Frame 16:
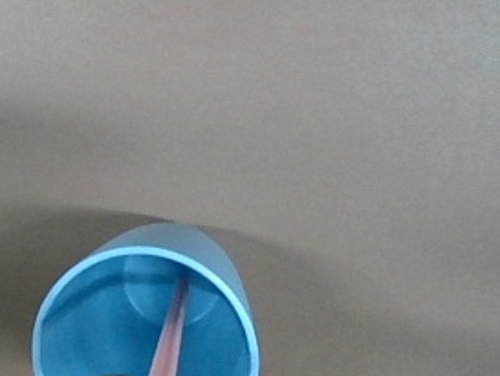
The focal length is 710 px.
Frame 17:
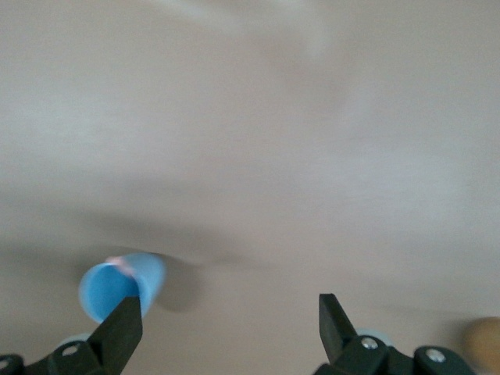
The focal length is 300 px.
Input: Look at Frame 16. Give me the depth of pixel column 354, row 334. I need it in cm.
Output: I'd estimate 34.9 centimetres.
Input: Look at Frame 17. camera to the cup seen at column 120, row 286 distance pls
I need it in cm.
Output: That's 42.9 centimetres.
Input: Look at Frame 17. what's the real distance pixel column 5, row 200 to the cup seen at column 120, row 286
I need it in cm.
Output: Just about 23.4 centimetres.
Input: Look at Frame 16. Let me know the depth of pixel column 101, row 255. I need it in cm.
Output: 24.2 centimetres, roughly.
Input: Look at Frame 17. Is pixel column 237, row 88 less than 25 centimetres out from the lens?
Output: No
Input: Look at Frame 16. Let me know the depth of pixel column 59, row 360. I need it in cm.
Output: I'd say 26.0 centimetres.
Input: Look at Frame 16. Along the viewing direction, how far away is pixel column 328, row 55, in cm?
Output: Somewhere near 32.8 centimetres.
